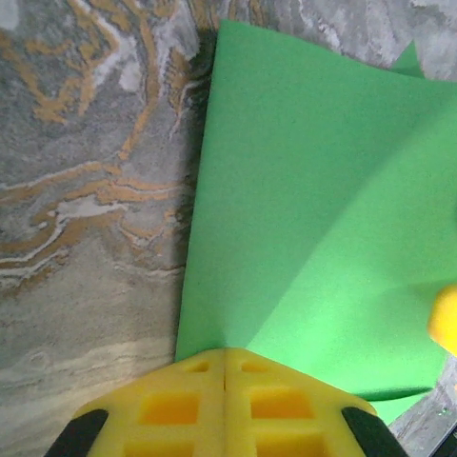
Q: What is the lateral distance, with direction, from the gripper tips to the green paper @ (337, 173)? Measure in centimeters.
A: 2.8 cm to the right to line up with the green paper @ (337, 173).
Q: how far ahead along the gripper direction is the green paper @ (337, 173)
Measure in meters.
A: Roughly 0.019 m.
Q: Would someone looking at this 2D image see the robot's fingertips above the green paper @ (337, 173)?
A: No.
